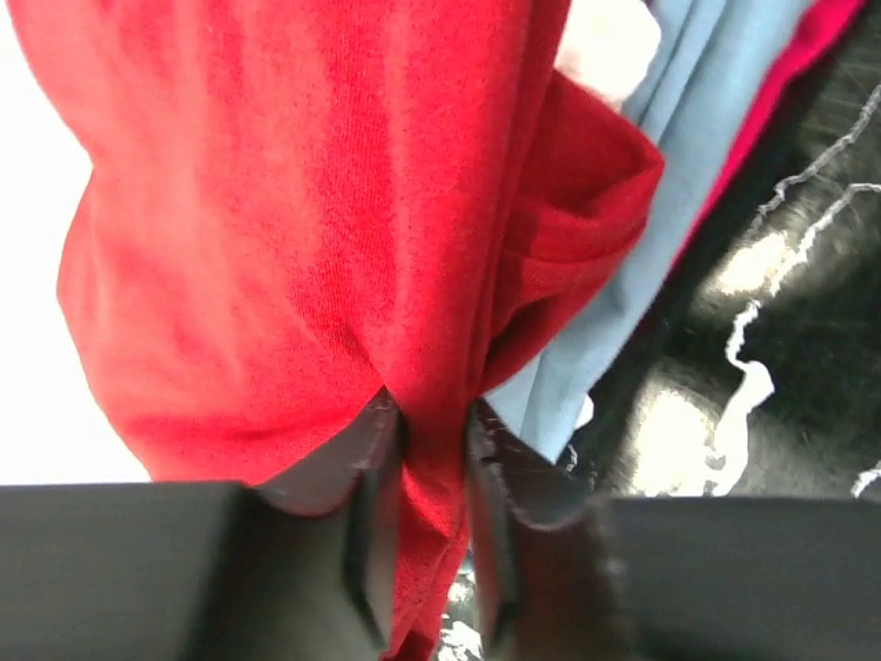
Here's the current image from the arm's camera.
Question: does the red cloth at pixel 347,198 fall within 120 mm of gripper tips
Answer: yep

